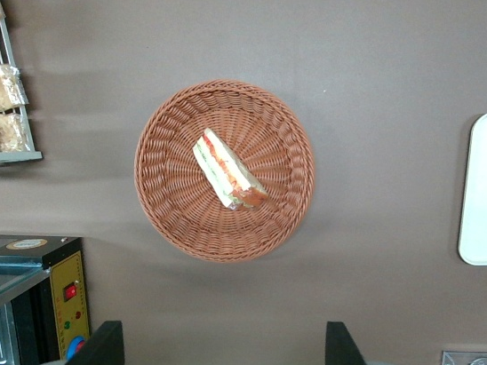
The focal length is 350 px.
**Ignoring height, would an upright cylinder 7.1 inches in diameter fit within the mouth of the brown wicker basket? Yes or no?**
Yes

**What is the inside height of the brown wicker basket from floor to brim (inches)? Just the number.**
1.8

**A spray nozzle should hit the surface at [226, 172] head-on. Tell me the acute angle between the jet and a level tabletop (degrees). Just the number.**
50

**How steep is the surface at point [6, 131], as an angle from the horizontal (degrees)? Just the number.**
10

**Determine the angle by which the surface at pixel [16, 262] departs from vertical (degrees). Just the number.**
70

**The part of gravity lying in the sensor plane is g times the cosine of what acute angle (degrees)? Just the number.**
82

